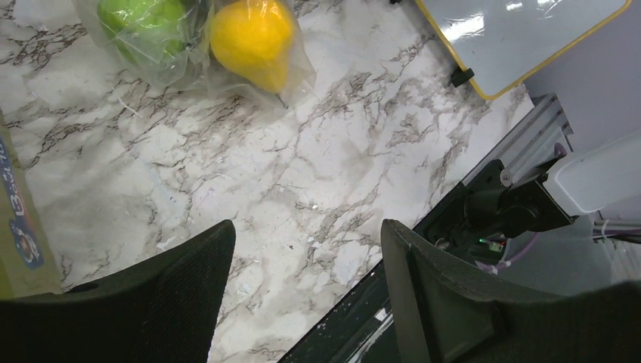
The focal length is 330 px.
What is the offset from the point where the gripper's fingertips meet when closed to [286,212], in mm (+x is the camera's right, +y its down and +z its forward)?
(-35, 13, 223)

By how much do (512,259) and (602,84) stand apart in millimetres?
334

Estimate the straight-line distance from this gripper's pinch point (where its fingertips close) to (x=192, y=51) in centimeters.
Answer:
21.4

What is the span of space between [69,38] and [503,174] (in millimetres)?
585

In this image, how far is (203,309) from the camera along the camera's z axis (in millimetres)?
109

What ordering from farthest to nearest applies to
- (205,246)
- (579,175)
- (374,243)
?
(374,243)
(579,175)
(205,246)

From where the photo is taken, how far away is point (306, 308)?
37.6cm

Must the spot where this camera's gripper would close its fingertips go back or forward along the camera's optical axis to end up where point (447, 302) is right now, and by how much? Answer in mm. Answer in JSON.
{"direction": "back", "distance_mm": 75}

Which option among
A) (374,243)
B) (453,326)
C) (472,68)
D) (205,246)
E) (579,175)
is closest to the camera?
(453,326)

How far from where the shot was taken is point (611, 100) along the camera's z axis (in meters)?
0.551

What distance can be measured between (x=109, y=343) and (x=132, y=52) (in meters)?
0.282

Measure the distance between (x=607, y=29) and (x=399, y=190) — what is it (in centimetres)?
42.1

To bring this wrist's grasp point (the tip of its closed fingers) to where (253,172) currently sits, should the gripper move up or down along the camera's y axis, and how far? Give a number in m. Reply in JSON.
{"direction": "up", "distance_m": 0.032}

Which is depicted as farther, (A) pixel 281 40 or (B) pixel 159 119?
(B) pixel 159 119

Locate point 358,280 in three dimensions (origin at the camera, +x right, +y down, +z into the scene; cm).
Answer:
(4.4, 11.9, 40.9)

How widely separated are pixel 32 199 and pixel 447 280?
1.070 ft

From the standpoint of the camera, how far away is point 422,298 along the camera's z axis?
91 millimetres

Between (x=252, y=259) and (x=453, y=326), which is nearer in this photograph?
(x=453, y=326)

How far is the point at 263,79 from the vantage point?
1.007 feet

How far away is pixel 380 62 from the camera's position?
445mm

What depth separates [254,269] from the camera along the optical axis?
352mm

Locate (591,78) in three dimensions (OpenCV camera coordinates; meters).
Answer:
(0.458, -0.183, 0.553)

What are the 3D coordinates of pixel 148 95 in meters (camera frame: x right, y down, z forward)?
(-0.170, -0.087, 0.316)

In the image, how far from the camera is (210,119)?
341 mm

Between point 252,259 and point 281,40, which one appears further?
point 252,259

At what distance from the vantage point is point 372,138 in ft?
1.414

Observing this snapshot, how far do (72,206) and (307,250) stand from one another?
231 millimetres
